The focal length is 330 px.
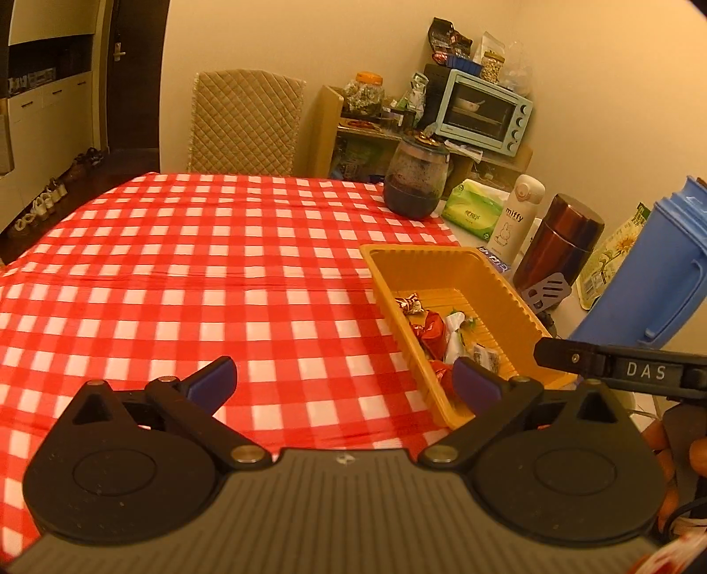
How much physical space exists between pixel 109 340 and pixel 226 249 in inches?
9.02

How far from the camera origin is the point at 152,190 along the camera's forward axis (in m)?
0.579

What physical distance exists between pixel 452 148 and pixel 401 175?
27.83 inches

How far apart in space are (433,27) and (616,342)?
1.487 meters

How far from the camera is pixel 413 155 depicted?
0.615 m

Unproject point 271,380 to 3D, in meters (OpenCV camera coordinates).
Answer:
(-0.076, 0.106, 0.327)

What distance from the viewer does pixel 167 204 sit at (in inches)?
21.51

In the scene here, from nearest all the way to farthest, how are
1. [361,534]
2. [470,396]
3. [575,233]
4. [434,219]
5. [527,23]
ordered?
[361,534] → [470,396] → [575,233] → [434,219] → [527,23]

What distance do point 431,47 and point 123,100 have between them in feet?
8.969

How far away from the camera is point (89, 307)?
1.079ft

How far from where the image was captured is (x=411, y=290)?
0.490 meters

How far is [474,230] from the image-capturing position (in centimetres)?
69.7

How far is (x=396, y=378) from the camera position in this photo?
1.187 feet

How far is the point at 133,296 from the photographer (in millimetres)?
364

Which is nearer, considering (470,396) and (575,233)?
(470,396)

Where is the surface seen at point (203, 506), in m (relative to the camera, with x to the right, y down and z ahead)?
(-0.024, 0.039, 0.043)

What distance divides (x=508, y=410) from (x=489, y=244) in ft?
2.069

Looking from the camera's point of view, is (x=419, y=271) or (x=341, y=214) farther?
(x=341, y=214)

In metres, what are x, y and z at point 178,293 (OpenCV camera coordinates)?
(-0.215, 0.019, 0.388)

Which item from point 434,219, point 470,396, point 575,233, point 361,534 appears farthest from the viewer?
point 434,219

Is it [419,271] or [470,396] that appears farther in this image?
[419,271]

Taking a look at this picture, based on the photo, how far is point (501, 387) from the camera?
0.097 metres

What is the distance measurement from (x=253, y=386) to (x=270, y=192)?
45.6 cm
